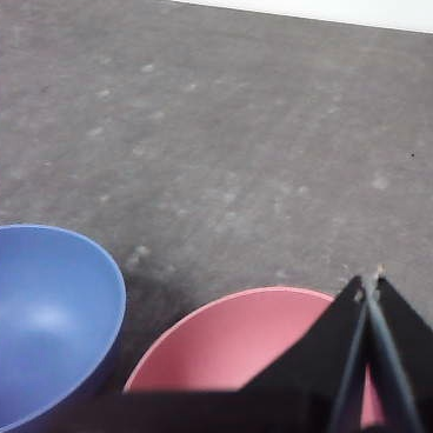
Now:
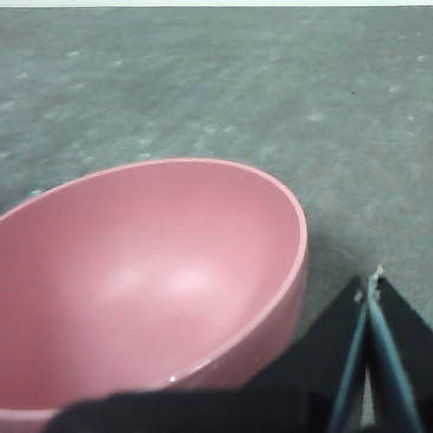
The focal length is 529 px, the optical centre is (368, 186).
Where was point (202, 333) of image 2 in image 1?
hidden
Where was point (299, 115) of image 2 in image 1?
[365, 180]
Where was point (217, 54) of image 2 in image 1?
[284, 86]
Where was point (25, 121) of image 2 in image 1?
[117, 156]
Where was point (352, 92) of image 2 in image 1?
[412, 155]
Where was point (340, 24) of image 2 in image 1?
[399, 56]
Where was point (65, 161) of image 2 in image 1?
[161, 213]
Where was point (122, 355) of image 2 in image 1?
out of view
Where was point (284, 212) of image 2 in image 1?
hidden
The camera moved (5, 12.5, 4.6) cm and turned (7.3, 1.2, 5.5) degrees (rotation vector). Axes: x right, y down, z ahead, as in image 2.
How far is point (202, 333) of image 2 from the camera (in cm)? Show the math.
Same point in image 1: hidden, so can't triangulate
Depth: about 27.0 cm
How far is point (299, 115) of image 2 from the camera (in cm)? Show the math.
Same point in image 1: (365, 180)
Lens distortion: small
With the camera's turn undone = (365, 180) rotated by (-7.3, -1.2, -5.5) degrees = (357, 248)
Disparity in y = 248 - 115 = 133 px
Pixels from centre = 248 - 186 = 62 px
Depth = (focal length * move down - pixels from centre * move ahead) / disparity = (529 * 12.5 - 62 * 4.6) / 133 = (6612.5 - 285.2) / 133 = 6327.3 / 133 = 47.6 cm
